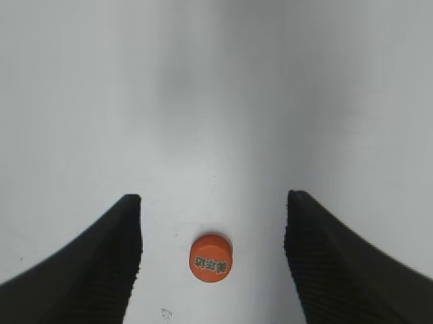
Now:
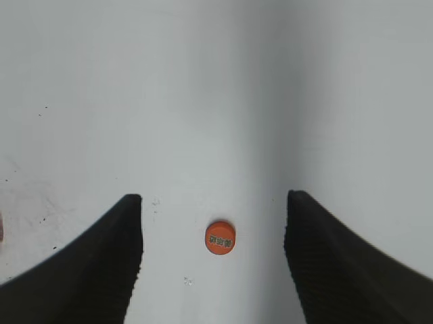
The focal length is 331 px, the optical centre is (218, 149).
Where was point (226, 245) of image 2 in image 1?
[220, 269]
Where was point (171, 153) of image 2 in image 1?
[138, 140]
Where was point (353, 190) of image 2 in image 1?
[401, 192]
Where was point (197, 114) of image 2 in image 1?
[175, 82]
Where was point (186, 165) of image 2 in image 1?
[160, 158]
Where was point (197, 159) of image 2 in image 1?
[176, 149]
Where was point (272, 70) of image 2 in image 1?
[289, 13]
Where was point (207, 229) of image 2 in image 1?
[192, 246]
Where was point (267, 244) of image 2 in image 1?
[276, 265]
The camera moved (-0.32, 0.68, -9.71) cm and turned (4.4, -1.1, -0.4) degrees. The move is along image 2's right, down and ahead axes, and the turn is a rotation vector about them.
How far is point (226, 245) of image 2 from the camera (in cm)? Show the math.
Same point in image 1: (220, 269)
Lens distortion: small
With the camera's turn undone = (220, 269) rotated by (-4.4, 1.1, 0.4) degrees = (226, 299)
Shift in y = 299 - 245 = 54 px
Pixels from centre = 299 - 149 = 150 px
Depth = (focal length * move down - pixels from centre * move ahead) / shift = (331 * 0.68 - 150 * (-9.71)) / 54 = (225.08 - (-1456.5)) / 54 = 1681.58 / 54 = 31.1 cm
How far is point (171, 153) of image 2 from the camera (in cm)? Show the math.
Same point in image 1: (138, 140)
Lens distortion: small
With the camera's turn undone = (138, 140) rotated by (-4.4, 1.1, 0.4) degrees = (145, 165)
Shift in x = 145 - 171 = -26 px
Pixels from centre = 145 - 218 = -73 px
Depth = (focal length * move right - pixels from centre * move ahead) / shift = (331 * (-0.32) - (-73) * (-9.71)) / (-26) = (-105.92 - 708.83) / (-26) = -814.75 / (-26) = 31.3 cm
